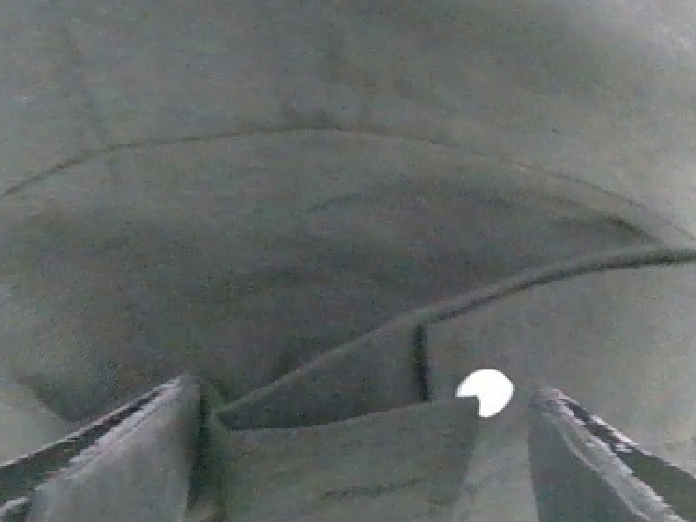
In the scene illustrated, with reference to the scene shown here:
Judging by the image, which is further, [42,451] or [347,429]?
[347,429]

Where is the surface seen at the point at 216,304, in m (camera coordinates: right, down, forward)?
(-0.027, 0.009, 0.155)

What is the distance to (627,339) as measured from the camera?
17.3 centimetres

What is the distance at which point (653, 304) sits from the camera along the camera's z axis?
174mm

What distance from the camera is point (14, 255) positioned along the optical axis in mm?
142

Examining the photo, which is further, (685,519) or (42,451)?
(42,451)

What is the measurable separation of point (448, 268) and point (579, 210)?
0.04 metres

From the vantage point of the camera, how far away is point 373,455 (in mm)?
162

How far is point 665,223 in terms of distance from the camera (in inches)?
7.09

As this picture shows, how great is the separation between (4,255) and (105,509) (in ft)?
0.20

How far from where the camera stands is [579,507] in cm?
10.9

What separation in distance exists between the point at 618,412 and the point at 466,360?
45mm

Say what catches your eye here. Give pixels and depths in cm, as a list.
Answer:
- small pale button (485, 393): 16.5 cm

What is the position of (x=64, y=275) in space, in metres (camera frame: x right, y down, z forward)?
(-0.055, 0.003, 0.145)

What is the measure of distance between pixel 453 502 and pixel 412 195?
3.05 inches

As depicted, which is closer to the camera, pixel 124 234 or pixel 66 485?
pixel 66 485

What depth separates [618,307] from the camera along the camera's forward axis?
0.17m

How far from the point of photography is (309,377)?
15.7cm
